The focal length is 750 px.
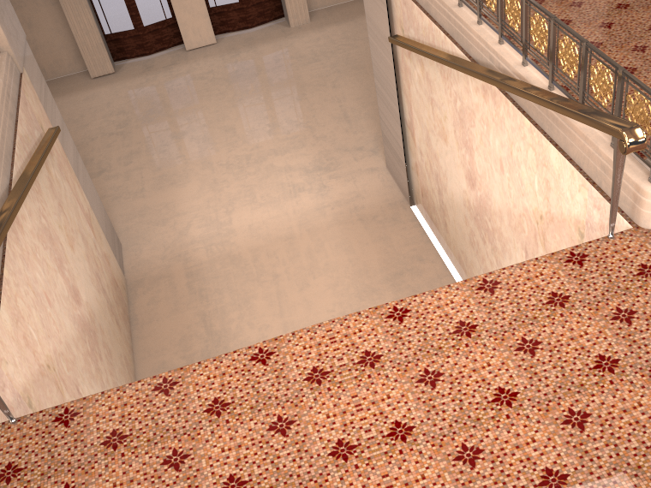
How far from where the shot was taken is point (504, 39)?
617 centimetres

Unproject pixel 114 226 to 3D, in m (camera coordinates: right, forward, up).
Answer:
(-3.04, 11.14, 0.24)

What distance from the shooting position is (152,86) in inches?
574

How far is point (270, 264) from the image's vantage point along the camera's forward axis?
32.2ft

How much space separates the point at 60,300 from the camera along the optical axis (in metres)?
6.61

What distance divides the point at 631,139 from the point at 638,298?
2.85 feet

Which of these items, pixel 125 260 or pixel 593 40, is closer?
pixel 593 40

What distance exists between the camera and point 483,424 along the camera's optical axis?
3.66 metres

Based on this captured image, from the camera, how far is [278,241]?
10.2m

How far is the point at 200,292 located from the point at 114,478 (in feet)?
19.3

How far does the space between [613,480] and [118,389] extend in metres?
2.70

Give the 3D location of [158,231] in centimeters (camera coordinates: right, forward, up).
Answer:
(-235, 1085, 16)

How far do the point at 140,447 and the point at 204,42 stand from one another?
1268 centimetres

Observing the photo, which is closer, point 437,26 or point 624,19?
point 624,19

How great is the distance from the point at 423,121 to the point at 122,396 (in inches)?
216

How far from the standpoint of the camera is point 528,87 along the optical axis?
17.2 ft

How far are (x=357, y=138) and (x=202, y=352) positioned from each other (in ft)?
15.3

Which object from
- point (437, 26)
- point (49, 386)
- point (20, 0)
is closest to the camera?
point (49, 386)

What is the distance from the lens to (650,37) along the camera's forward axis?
6.48 metres

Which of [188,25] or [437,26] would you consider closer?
[437,26]

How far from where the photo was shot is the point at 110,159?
12.7m

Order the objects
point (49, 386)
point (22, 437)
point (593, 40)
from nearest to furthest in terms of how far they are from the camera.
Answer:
point (22, 437) → point (49, 386) → point (593, 40)

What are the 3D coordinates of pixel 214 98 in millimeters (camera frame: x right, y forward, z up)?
(-1940, 13770, 2524)
